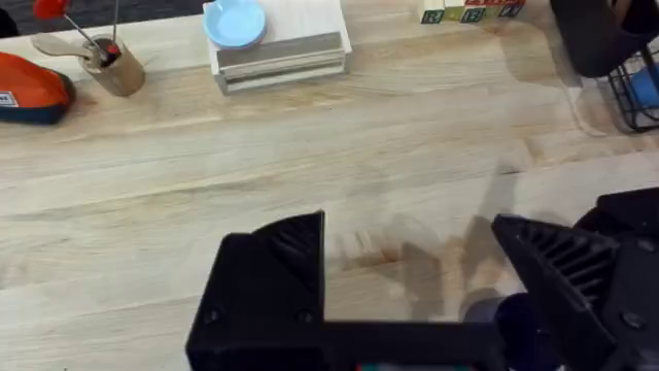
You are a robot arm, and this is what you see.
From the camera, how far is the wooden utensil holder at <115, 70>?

Approx. 483 millimeters

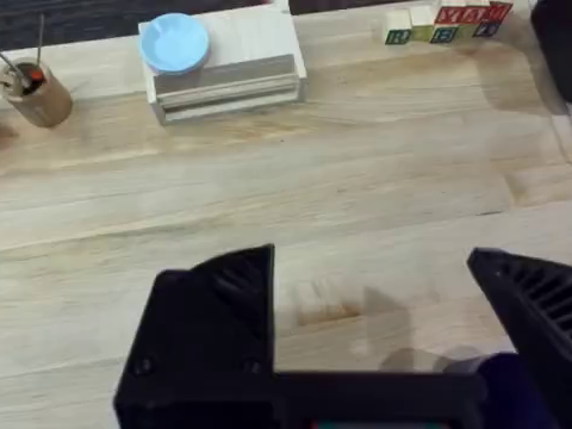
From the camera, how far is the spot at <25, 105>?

Approx. 492 millimeters

